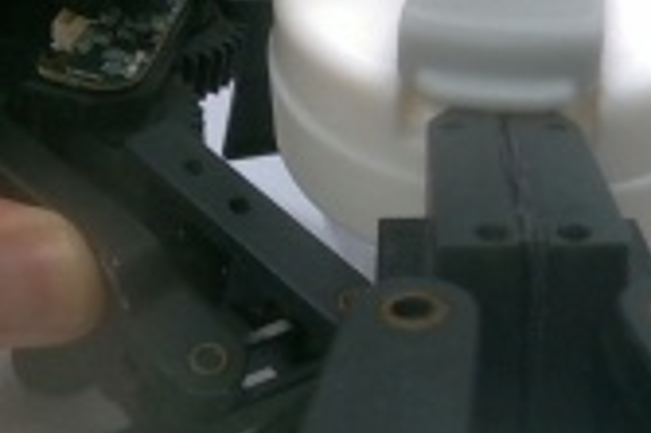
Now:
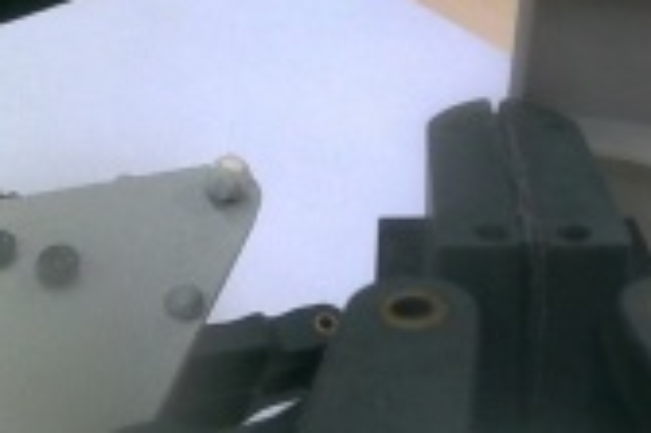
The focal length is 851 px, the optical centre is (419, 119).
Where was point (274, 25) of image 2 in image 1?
out of view
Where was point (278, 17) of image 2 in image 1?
out of view
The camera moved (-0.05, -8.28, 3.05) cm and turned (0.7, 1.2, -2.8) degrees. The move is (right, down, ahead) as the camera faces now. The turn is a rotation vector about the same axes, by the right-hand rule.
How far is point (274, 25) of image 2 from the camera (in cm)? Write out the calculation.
Same point in image 1: out of view, so can't triangulate
Depth ≈ 43.8 cm
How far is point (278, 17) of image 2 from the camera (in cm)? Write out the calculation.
Same point in image 1: out of view, so can't triangulate
Depth ≈ 44.5 cm
